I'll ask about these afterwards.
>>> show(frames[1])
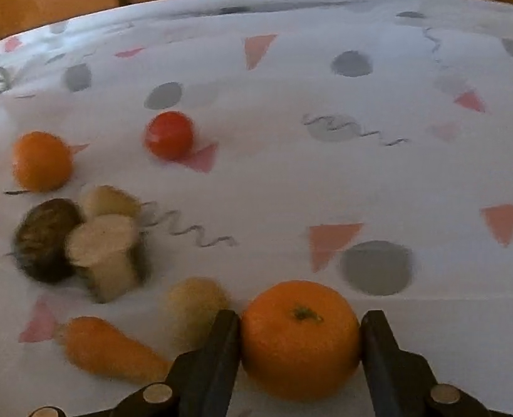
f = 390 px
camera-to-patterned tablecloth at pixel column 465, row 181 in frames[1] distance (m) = 0.179
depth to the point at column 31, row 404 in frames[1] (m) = 0.122
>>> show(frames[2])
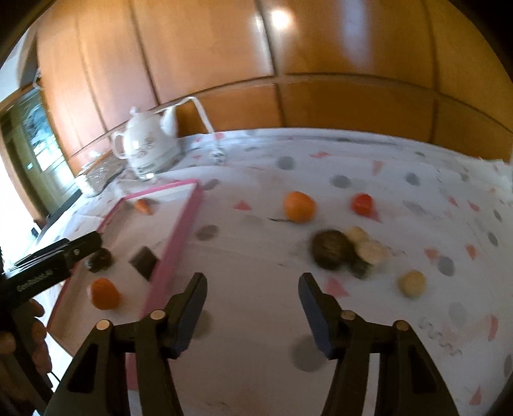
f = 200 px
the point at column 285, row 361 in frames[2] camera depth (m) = 0.124
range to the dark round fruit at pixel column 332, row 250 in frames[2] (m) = 0.175
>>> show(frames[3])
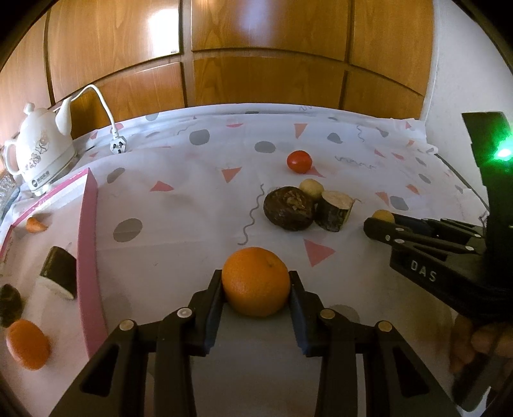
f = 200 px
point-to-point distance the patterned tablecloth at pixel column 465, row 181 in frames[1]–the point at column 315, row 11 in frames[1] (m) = 0.258
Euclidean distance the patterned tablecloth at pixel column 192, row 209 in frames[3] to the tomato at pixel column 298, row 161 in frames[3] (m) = 0.133
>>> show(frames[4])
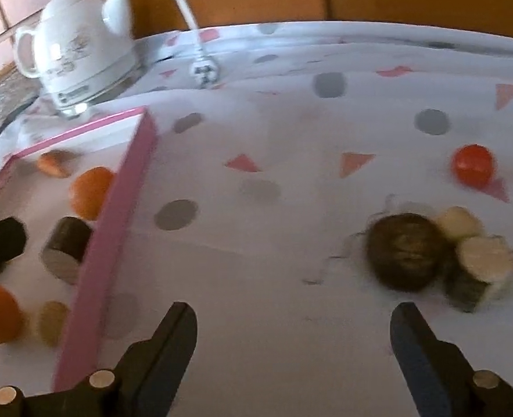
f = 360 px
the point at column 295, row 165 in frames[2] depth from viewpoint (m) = 0.323
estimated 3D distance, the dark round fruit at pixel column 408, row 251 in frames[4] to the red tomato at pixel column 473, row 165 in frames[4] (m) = 0.092
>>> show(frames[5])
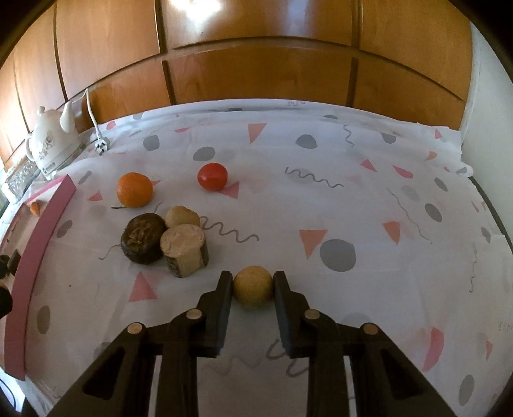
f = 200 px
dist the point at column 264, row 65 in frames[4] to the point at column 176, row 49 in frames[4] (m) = 0.169
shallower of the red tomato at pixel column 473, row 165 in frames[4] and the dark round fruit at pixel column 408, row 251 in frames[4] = dark round fruit
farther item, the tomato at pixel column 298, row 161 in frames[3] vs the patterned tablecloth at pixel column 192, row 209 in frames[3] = tomato
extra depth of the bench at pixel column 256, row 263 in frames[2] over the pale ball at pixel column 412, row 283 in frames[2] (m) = 0.074
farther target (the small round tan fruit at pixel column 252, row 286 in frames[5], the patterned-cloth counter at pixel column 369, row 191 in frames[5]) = patterned-cloth counter
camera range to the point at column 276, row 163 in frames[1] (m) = 0.208
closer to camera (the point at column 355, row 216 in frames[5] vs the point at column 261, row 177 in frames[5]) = point at column 355, row 216 in frames[5]
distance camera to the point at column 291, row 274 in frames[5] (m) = 0.133
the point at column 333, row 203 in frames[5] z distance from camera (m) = 0.179
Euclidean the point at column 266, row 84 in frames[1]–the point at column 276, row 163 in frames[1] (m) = 0.087
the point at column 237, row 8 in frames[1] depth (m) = 0.384
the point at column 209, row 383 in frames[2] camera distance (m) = 0.116
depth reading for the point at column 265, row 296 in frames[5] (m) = 0.109
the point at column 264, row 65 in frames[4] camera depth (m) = 0.399
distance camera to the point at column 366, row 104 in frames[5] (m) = 0.319
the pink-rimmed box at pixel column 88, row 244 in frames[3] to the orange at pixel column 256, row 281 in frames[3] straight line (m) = 0.139
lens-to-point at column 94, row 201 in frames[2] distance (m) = 0.473
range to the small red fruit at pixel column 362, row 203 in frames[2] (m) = 0.220
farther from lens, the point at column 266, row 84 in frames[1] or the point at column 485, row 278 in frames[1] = point at column 266, row 84 in frames[1]
